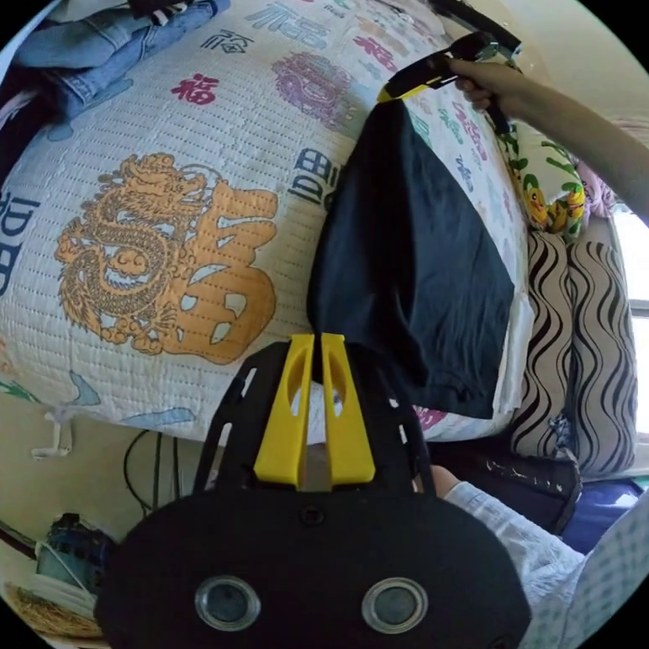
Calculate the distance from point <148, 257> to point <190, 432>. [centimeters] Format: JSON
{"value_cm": 16}
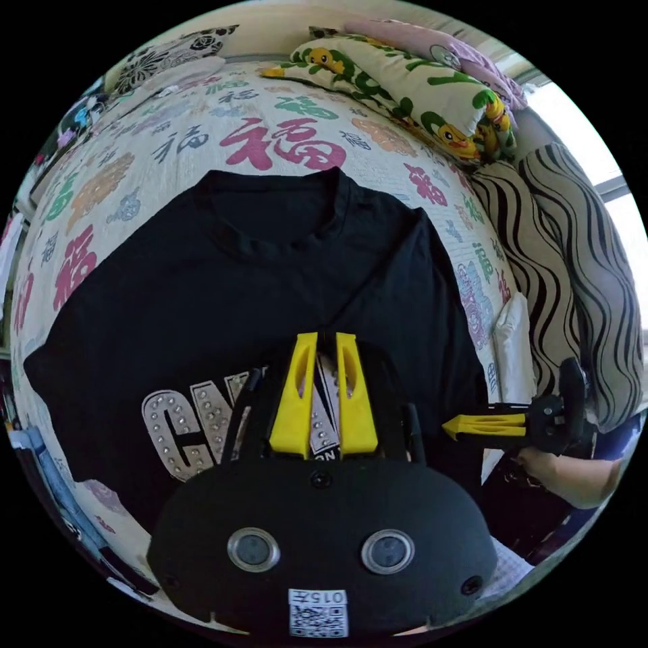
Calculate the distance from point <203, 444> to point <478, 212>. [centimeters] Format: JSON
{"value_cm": 87}
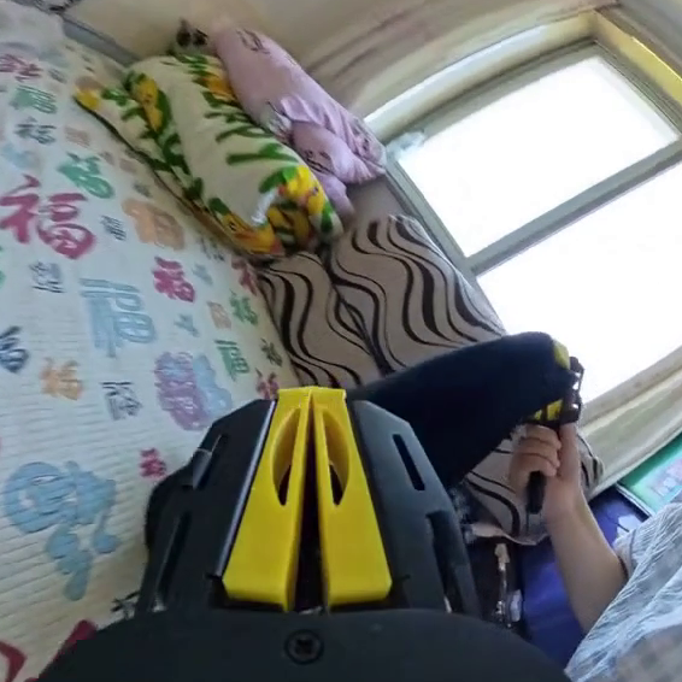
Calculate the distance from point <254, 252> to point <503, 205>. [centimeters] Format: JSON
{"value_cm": 110}
